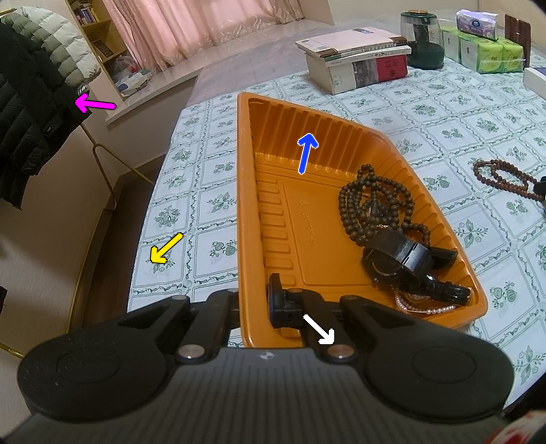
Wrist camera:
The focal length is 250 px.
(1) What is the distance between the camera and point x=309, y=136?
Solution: Roughly 0.295 meters from the viewpoint.
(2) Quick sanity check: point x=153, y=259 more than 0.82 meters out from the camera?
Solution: No
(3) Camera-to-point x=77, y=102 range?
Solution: About 0.625 meters.
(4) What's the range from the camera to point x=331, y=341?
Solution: The camera is 0.064 meters from point x=331, y=341.
